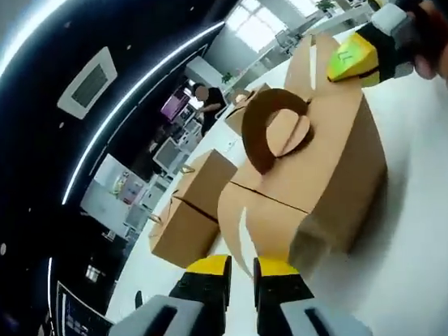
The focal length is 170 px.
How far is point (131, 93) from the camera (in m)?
3.026
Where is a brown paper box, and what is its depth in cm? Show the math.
Location: (204, 180)
Edges: (194, 207), (216, 151)
Span in pixels = √((216 - 194)² + (207 - 151)²) = 60 px
Actual span ≈ 9.8 cm
Depth = focal length × actual span / span in pixels = 170 × 9.8 / 60 = 27.8 cm
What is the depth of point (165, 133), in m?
4.759
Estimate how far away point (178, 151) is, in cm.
257.3
